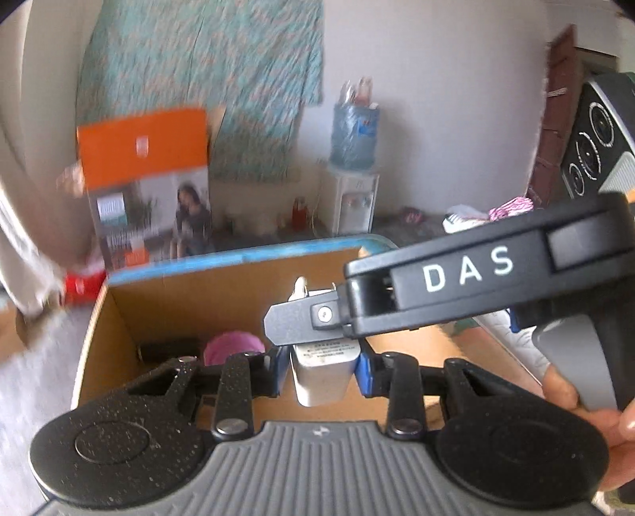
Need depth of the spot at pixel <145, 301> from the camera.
1.0ft.
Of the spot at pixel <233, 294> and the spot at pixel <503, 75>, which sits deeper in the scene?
The spot at pixel <503, 75>.
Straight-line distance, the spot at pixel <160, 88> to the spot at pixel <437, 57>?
5.7ft.
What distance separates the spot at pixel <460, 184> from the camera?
7.0ft.
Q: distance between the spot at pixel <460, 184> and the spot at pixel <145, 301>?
7.9ft.
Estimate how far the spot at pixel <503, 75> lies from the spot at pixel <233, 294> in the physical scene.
8.8ft.
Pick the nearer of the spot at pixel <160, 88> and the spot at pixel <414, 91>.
The spot at pixel <160, 88>.
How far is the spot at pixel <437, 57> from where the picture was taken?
5.0ft.
